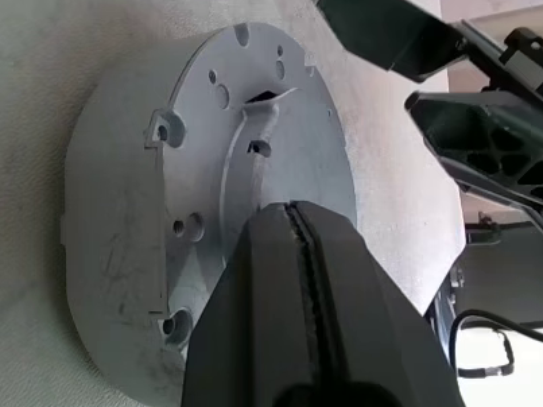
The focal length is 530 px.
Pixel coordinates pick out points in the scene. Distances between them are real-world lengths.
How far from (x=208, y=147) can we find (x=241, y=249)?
2.8 cm

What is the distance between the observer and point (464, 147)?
165 millimetres

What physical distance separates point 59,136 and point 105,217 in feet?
0.092

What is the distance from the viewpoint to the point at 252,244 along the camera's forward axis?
82 millimetres

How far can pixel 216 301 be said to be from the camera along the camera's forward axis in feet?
0.240

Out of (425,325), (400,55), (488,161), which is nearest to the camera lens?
(425,325)

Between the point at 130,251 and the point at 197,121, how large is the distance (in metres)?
0.028

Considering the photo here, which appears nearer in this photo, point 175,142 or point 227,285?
point 227,285

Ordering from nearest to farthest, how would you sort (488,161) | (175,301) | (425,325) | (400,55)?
(425,325)
(175,301)
(488,161)
(400,55)

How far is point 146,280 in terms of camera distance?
0.093 m

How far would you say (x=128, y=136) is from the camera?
96 millimetres

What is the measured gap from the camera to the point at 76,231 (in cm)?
10.5

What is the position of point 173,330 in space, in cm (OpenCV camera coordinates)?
(-1.8, 2.3, 9.5)

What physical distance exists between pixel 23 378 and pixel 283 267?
0.062 meters

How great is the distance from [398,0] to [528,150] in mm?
79

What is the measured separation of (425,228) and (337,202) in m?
0.294

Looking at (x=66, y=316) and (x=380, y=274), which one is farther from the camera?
(x=66, y=316)

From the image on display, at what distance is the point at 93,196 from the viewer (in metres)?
0.099

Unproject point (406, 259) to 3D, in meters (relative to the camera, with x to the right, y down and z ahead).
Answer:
(0.093, 0.038, 0.377)

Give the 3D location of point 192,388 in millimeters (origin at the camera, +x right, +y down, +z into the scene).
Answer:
(-9, 21, 62)

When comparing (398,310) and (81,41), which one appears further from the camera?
(81,41)

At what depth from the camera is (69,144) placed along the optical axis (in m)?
0.109

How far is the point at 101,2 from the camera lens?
0.122 meters
